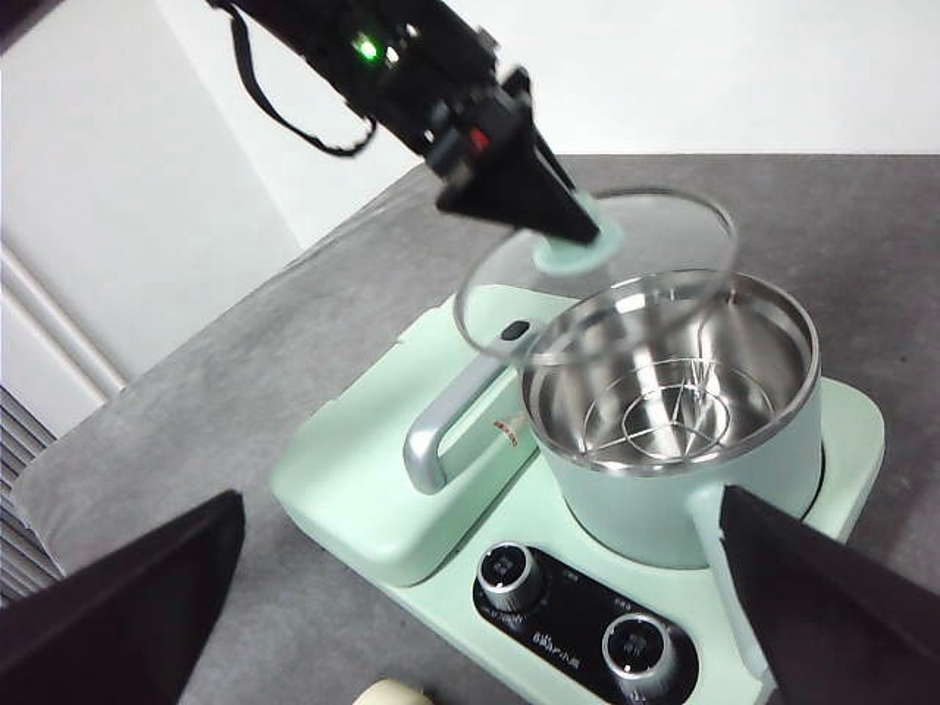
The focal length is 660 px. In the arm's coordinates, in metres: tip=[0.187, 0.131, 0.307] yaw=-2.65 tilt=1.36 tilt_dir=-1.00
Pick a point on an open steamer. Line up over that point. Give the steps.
Open steamer: at (673, 419)
Where the gripper would land: below the image
Offset right in the image ≈ 0.048 m
Offset up in the image ≈ 0.199 m
Image right, in the arm's axes = (cos(yaw), sin(yaw)) = (cos(-2.65), sin(-2.65)) = (-0.882, -0.472)
Image up, in the arm's axes = (-sin(yaw), cos(yaw)) = (0.472, -0.882)
Move = offset right · image right + offset up · image up = 0.048 · (-0.882, -0.472) + 0.199 · (0.472, -0.882) = (0.052, -0.198) m
Goal = tip + move = (0.187, 0.131) + (0.052, -0.198) = (0.239, -0.067) m
Length of the move = √(0.052² + (-0.198)²) = 0.205 m
Already lined up (within 0.02 m)? 0.205 ≥ 0.02, so no
